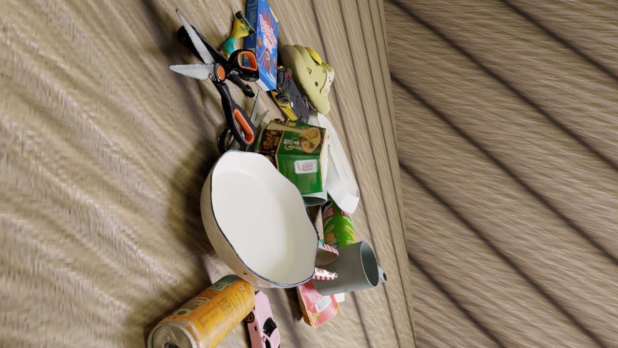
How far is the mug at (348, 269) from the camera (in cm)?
82.0
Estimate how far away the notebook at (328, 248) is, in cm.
106.4
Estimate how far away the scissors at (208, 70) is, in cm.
60.0
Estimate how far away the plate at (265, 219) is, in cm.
60.5
